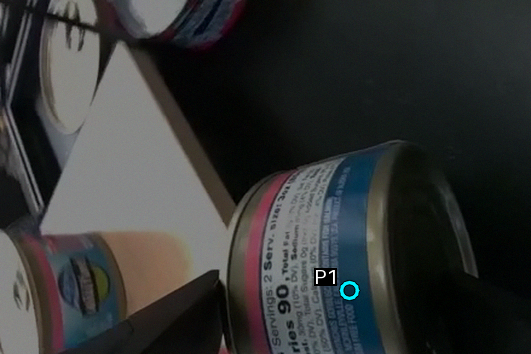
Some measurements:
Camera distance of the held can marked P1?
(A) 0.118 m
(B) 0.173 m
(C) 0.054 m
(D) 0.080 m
(D)
